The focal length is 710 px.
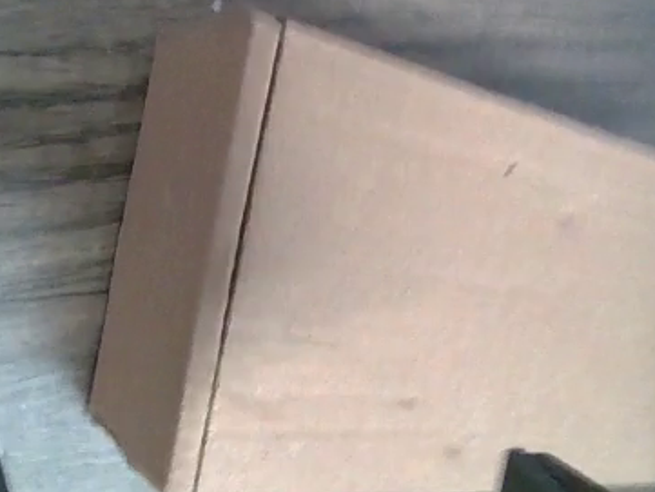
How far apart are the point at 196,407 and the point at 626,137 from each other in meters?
0.212

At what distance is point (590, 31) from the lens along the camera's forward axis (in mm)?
256

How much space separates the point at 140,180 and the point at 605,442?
0.465 feet

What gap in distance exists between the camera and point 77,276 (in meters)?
0.163

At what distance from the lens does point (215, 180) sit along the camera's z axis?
0.125 m

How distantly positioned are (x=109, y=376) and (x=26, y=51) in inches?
2.97

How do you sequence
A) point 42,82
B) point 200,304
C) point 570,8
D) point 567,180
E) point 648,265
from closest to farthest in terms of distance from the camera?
point 200,304
point 42,82
point 567,180
point 648,265
point 570,8

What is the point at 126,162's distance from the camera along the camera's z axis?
0.546 ft

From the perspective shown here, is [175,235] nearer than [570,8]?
Yes

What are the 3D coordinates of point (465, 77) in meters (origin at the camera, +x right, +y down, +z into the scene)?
(0.042, -0.052, 0.226)

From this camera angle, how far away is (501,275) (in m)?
0.166

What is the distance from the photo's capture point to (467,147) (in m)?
0.153

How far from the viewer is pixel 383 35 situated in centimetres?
20.5

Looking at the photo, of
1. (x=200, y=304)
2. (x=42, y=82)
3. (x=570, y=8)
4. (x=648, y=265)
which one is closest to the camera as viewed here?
(x=200, y=304)

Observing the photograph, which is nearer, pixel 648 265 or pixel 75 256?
pixel 75 256

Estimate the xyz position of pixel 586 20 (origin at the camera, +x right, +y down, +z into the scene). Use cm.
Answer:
(8.9, -7.8, 25.4)

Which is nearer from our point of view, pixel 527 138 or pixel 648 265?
pixel 527 138

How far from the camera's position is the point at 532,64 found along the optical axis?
0.242 meters

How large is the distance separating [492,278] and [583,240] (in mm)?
31

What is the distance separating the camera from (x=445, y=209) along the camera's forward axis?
152 millimetres

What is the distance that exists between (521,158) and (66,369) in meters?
0.116

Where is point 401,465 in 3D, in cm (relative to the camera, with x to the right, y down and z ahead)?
(1.6, 4.8, 15.9)

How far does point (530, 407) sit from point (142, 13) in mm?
133
